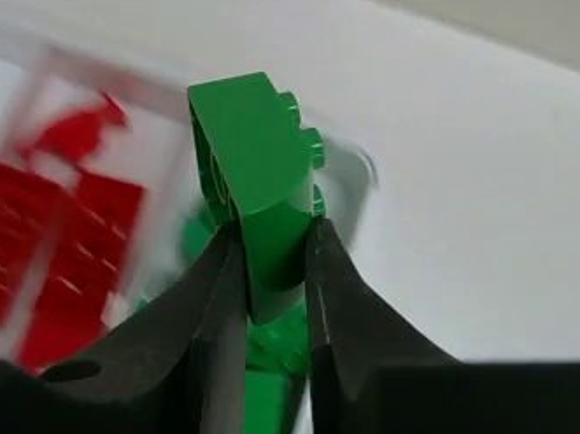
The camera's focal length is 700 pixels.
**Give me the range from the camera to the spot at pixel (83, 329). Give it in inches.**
11.4

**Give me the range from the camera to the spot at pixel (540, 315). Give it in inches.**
13.8

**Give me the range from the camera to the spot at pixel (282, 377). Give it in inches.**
11.2

